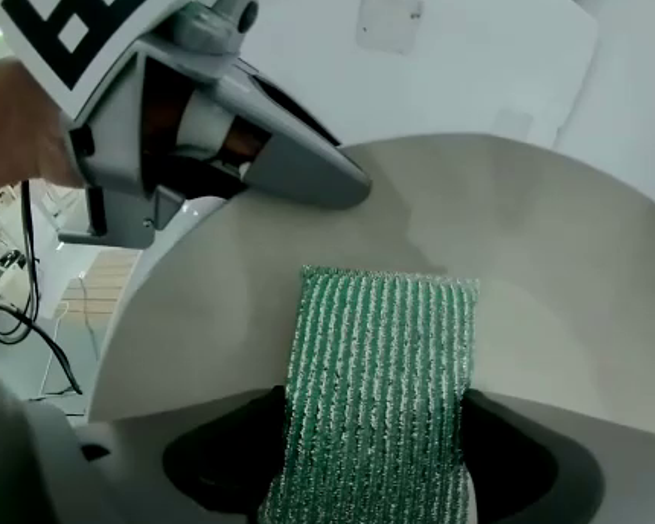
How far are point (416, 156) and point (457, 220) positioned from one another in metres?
0.051

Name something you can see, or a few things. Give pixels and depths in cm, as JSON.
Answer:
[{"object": "scrubber", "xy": [378, 405], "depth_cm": 7.0}]

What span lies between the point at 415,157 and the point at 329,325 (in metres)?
0.117

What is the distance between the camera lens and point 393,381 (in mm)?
73

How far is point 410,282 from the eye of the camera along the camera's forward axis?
0.092 metres

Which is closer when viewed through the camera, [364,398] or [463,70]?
[364,398]

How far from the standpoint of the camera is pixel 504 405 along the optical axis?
0.049 m

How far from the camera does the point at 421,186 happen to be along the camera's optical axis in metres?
0.139

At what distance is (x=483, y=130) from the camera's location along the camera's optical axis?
0.211 meters

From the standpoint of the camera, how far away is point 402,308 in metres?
0.088

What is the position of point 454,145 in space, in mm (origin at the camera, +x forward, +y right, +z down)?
(126, 79, -77)

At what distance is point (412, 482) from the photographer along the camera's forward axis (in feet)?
0.180

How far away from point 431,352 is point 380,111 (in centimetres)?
24.0

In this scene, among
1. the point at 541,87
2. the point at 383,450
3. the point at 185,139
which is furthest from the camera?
the point at 541,87

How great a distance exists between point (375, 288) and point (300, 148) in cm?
6.7

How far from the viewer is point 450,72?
176mm

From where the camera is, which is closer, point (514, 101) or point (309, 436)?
point (309, 436)

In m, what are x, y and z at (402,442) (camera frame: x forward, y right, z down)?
(0.062, 0.023, 0.061)
